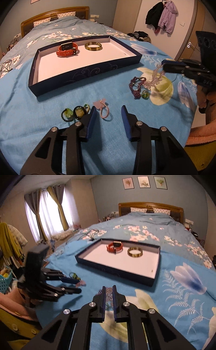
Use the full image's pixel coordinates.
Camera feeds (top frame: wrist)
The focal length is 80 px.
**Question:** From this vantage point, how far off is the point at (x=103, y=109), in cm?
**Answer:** around 13.2 centimetres

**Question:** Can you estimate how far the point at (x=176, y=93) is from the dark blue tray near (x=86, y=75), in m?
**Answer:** around 0.248 metres

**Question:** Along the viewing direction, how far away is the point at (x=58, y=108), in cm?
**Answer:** around 11.7 centimetres

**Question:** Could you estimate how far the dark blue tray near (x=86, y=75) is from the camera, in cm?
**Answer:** around 16.5 centimetres

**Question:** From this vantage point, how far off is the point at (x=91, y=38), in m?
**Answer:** around 0.281 metres

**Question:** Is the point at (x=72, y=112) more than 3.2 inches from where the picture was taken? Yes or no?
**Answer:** yes

